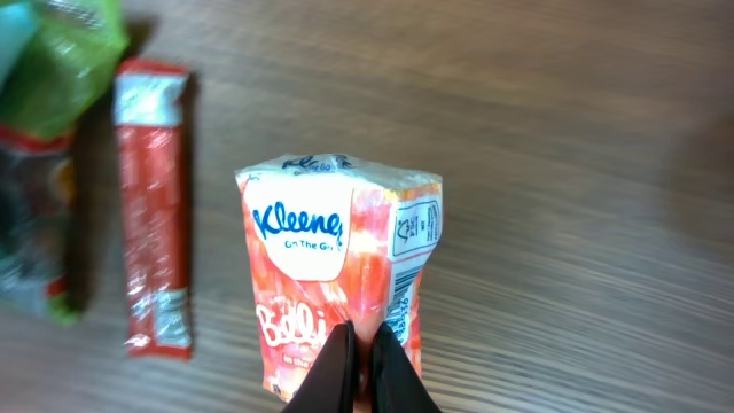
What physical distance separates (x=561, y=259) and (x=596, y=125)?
0.065 m

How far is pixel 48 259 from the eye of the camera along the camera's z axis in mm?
184

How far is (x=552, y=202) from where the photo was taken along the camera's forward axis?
0.575ft

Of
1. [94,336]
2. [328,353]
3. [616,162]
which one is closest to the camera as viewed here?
[328,353]

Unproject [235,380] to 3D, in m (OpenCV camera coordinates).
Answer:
(-0.069, 0.095, 0.201)

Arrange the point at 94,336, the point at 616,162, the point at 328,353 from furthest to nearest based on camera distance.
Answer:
1. the point at 94,336
2. the point at 616,162
3. the point at 328,353

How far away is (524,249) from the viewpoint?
179 mm

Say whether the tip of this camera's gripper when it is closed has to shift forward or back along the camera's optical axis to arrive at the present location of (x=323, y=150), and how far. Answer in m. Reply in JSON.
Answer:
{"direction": "forward", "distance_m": 0.087}

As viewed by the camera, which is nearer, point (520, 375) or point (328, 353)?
point (328, 353)

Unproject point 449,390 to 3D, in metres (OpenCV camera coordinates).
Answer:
(0.044, 0.095, 0.190)

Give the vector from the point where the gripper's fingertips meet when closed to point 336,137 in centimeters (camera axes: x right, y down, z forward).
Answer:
(-1.3, -6.8, 8.6)

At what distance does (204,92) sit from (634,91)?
0.664 ft

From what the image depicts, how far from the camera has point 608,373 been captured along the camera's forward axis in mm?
182

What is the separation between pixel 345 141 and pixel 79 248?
156 millimetres

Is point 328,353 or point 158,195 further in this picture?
point 158,195

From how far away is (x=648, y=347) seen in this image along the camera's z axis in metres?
0.179

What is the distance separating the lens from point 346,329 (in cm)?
8.6

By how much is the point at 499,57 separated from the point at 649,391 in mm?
178

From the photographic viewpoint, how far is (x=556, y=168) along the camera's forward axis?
17.3cm

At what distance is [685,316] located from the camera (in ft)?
0.576

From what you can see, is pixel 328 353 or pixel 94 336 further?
pixel 94 336

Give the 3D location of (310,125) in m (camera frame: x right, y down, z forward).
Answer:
(-0.026, -0.039, 0.181)

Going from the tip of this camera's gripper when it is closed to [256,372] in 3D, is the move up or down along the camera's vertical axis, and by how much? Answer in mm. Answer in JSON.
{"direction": "down", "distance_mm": 55}

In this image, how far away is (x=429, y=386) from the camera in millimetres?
191

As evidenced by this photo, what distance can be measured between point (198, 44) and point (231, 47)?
1.7 centimetres

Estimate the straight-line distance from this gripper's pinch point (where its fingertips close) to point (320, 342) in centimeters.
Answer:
1.1

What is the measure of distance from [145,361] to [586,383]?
0.765 feet
